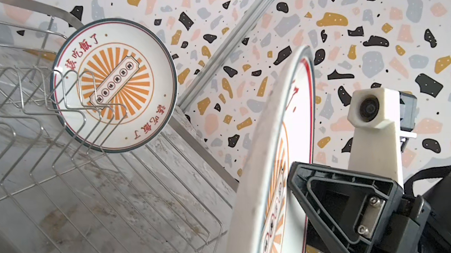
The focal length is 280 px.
For grasp planning: is the width of the frontmost plate @ (114, 78) more than 40cm? Answer yes or no.

no

In the image, should the dish rack @ (77, 235) move up or down to reach the frontmost plate @ (114, 78)?

up

Which way does the dish rack @ (77, 235) need to move, left or right, to be horizontally centred in the photo?

right

With the wrist camera held in place, toward which side should the frontmost plate @ (114, 78) be moved to centre it horizontally in the image?

right

